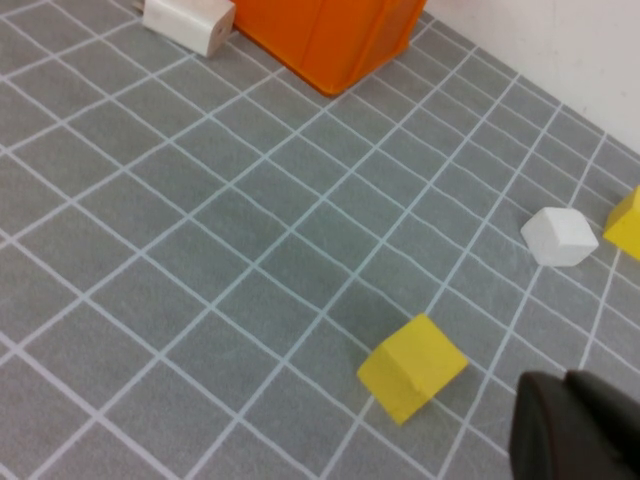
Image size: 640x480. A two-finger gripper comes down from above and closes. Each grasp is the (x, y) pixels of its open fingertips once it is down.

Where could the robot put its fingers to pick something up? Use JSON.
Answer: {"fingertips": [[510, 220], [593, 274]]}

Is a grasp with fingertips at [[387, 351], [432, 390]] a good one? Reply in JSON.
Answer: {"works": false, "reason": "too_narrow"}

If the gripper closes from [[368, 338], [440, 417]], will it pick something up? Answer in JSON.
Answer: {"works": true}

